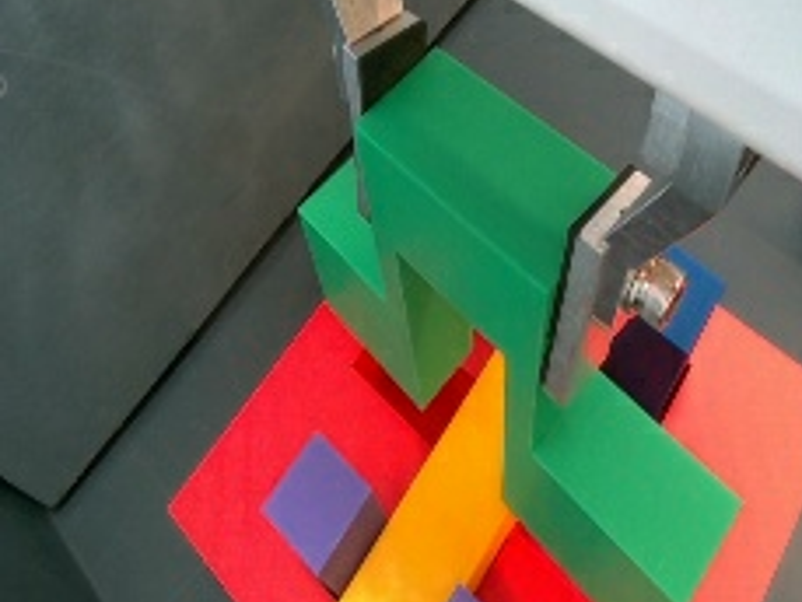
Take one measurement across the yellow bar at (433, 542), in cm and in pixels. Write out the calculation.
Actual size ≈ 3.9 cm
Opposite edges: (392, 519), (484, 571)
Size in pixels = √((484 − 392)² + (571 − 519)²) = 106 px
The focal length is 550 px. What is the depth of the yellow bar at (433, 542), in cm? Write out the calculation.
Distance = focal length × actual size ÷ size in pixels = 550 × 3.9 ÷ 106 = 20.2 cm
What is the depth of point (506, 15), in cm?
43.2
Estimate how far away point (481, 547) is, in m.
0.215
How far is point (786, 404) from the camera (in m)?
0.251
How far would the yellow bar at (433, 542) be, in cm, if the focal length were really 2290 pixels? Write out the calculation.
Distance = focal length × actual size ÷ size in pixels = 2290 × 3.9 ÷ 106 = 84.3 cm
